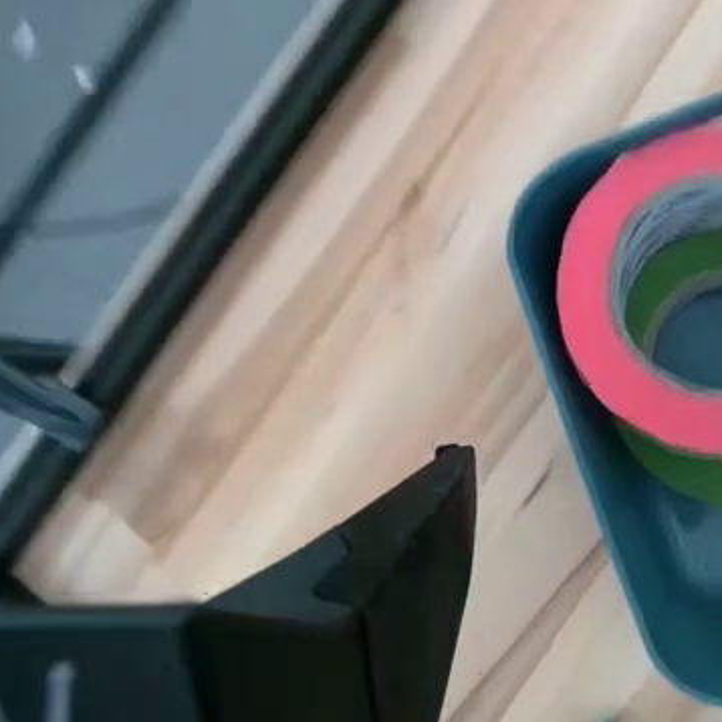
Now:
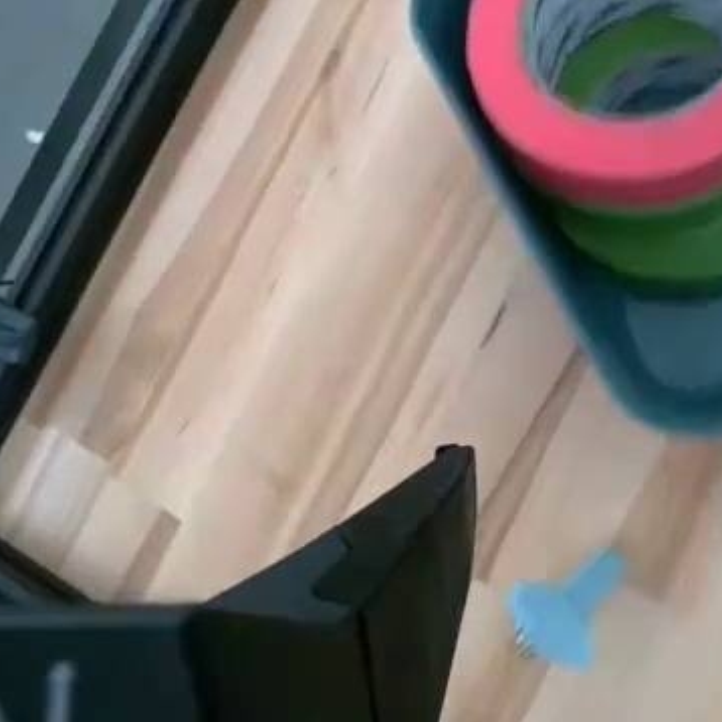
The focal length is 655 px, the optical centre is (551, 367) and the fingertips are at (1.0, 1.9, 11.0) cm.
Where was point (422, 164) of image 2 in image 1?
[484, 326]
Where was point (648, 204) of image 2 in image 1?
[704, 454]
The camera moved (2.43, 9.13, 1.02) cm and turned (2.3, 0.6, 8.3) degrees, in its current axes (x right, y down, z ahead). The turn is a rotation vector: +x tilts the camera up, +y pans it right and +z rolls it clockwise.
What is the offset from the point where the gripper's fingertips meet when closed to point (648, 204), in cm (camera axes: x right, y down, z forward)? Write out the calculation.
Same point in image 1: (704, 454)
Lens distortion: small
With the camera's turn undone = (704, 454) rotated by (-2.3, -0.6, -8.3) degrees = (711, 458)
Disparity in y = 458 - 204 = 254 px
Pixels from centre = 458 - 367 = 91 px
Depth = (focal length · move down - pixels from centre · move ahead) / disparity = (655 · 9.13 - 91 · 1.02) / 254 = (5980.15 - 92.82) / 254 = 5887.33 / 254 = 23.2 cm
Right of the camera = (x - centre x) · depth / focal length = (648 - 551) · 23.2 / 655 = 3.4 cm
Down from the camera = (y - centre y) · depth / focal length = (204 - 367) · 23.2 / 655 = -5.8 cm
Offset = (right, down, depth) - fingertips = (3.4, -5.8, 23.2) - (1.0, 1.9, 11.0) = (2.4, -7.7, 12.2) cm
If I closed now, would that point be between the fingertips? no
